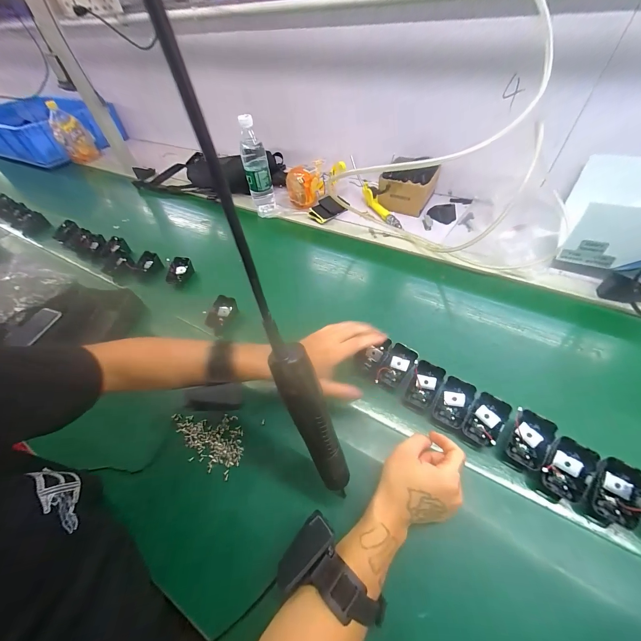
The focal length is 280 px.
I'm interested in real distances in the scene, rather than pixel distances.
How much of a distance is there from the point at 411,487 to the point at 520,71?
2.589 ft

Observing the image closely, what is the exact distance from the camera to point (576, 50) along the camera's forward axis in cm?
50.9

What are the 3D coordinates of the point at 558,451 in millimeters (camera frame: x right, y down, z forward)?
(310, 171, 363)

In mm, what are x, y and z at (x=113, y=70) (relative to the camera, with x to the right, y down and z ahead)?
(-710, -859, 954)

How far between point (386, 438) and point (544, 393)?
1.112 ft

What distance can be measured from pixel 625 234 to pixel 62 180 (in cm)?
178.0

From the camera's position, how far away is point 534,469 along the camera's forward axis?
0.36m

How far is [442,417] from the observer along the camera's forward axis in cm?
41.2

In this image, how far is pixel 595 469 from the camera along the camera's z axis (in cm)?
34.3

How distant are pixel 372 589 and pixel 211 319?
47.4 cm

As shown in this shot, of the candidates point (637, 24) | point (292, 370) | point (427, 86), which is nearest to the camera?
point (292, 370)

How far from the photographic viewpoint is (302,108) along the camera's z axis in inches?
38.53

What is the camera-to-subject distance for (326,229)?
0.73m

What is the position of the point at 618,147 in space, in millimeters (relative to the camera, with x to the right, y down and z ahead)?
(618, -358, 577)

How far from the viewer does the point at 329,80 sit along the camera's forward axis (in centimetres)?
84.0

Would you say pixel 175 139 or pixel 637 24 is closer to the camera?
pixel 637 24

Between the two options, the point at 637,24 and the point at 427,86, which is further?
the point at 427,86

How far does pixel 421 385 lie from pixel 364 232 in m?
0.43

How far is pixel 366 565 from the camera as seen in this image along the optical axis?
28.3 centimetres

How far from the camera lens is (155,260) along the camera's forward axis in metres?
0.67

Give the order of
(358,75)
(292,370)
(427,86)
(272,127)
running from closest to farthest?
1. (292,370)
2. (427,86)
3. (358,75)
4. (272,127)

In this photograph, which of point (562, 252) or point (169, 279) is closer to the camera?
point (562, 252)

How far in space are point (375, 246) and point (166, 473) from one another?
2.035ft
